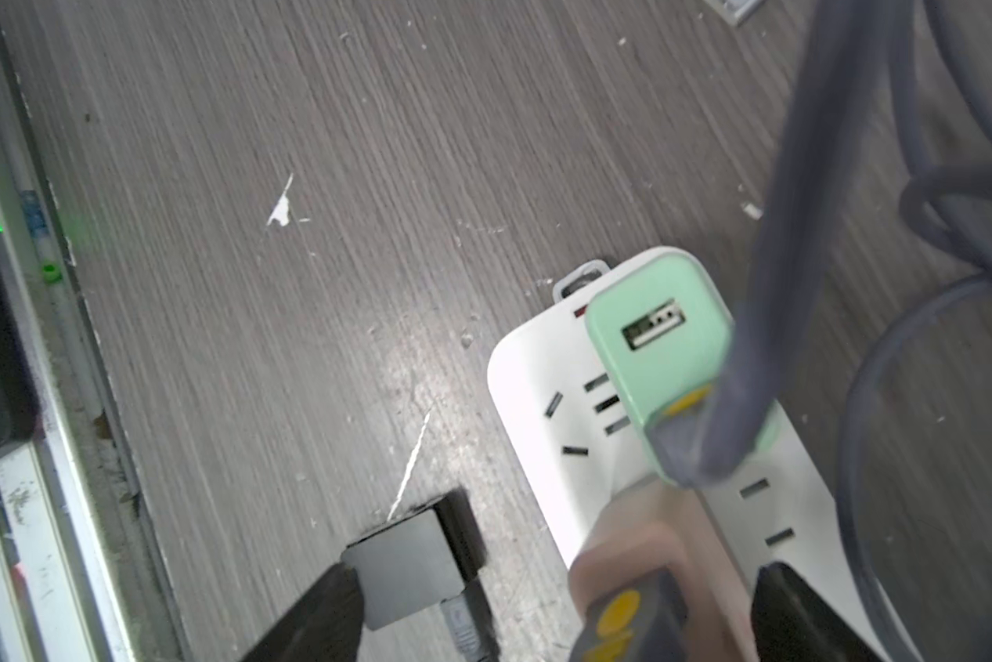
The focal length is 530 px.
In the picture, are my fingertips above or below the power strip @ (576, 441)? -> below
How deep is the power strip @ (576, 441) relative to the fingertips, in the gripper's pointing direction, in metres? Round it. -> 0.05
